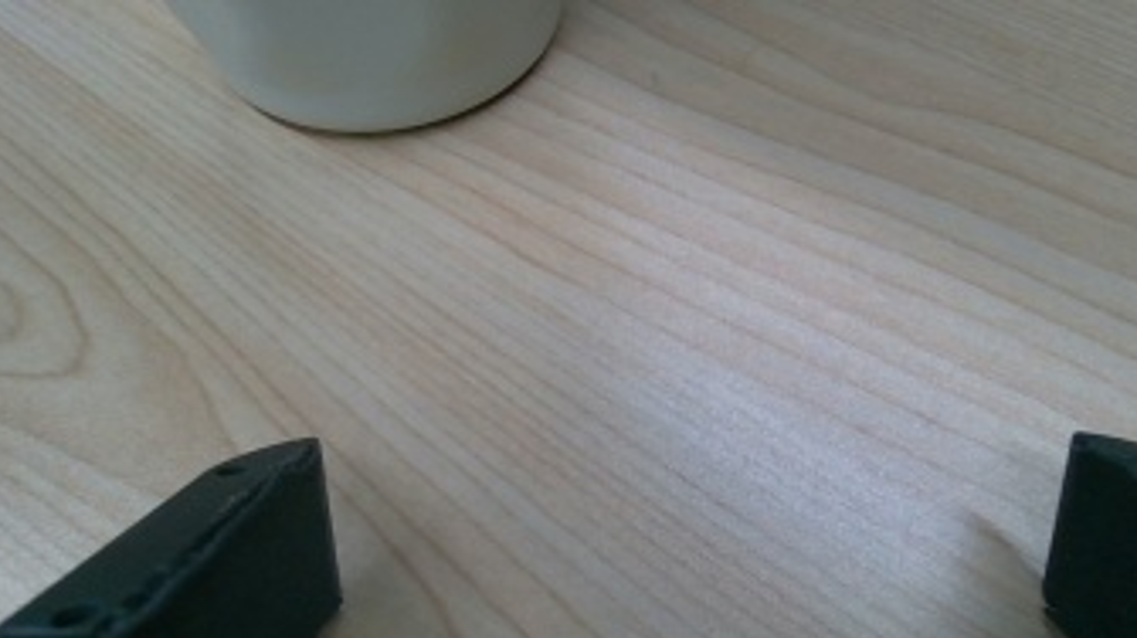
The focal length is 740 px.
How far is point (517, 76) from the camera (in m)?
0.14
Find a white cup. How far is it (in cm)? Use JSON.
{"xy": [351, 66], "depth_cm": 11.8}
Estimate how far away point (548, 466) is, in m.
0.10
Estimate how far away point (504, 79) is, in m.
0.13
